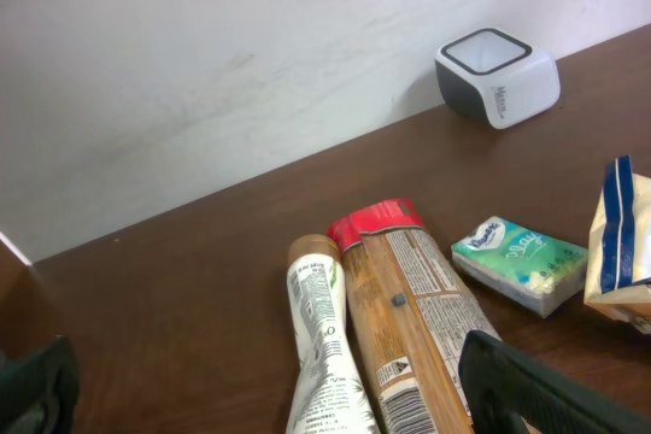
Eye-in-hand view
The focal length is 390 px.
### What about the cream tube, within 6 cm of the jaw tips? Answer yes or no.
No

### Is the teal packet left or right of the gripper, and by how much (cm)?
16.6 cm right

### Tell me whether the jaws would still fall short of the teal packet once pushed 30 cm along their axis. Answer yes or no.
No

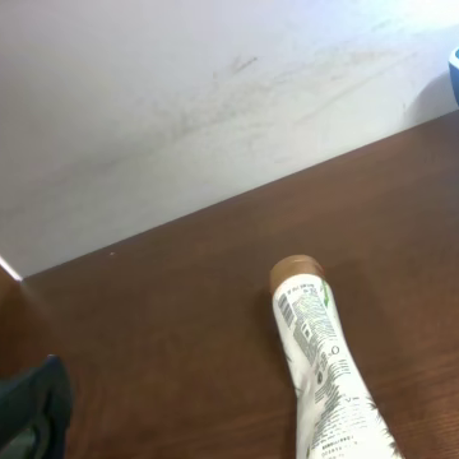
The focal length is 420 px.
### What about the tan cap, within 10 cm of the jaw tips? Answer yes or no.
No

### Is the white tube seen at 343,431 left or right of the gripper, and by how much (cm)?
3.6 cm right

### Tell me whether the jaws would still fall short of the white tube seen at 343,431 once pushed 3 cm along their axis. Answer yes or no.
Yes

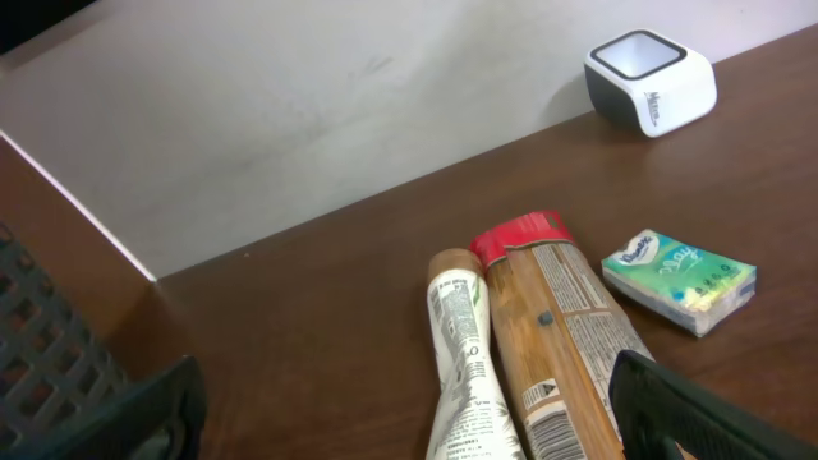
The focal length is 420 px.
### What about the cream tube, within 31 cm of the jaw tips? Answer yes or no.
Yes

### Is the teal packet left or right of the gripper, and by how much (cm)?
16.8 cm right

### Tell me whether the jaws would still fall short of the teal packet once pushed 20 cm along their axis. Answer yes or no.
No

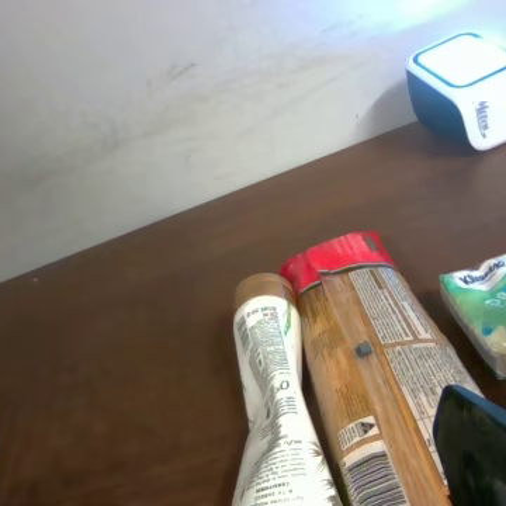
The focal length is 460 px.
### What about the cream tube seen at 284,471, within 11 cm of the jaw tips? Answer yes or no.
No

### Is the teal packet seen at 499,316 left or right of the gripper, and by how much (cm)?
16.4 cm right

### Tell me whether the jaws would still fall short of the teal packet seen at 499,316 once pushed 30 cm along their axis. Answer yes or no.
No

